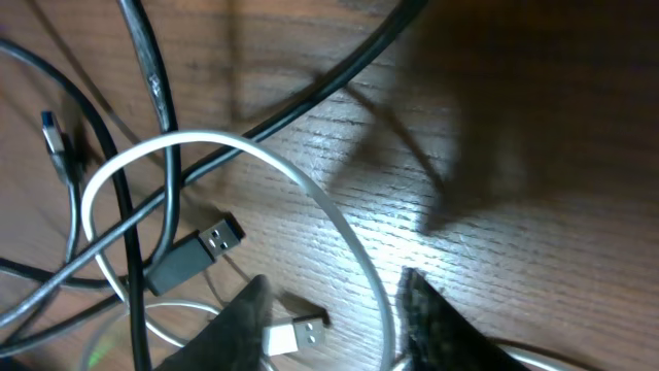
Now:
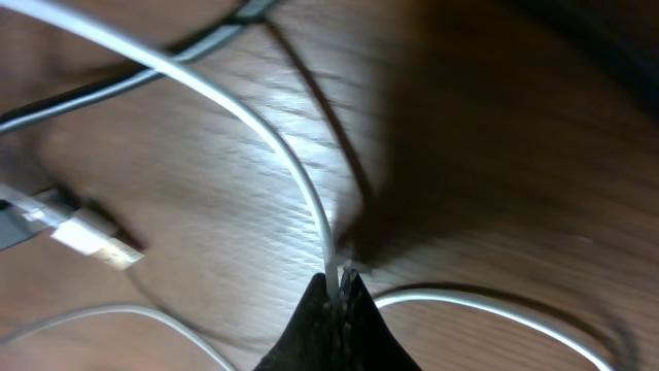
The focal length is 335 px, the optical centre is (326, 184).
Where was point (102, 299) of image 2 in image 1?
hidden
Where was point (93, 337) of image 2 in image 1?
hidden
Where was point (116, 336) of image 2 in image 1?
hidden
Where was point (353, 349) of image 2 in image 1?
on the gripper
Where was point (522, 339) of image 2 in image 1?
out of view
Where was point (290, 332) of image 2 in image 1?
on the gripper
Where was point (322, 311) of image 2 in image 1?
on the gripper
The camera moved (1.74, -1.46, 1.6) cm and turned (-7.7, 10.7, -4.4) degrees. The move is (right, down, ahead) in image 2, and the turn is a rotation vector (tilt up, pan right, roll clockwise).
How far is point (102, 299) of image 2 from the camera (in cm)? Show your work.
In image 1: hidden, so can't triangulate
Depth ~ 15.2 cm
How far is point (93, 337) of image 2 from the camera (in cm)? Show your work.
In image 1: hidden, so can't triangulate
Depth ~ 17.5 cm
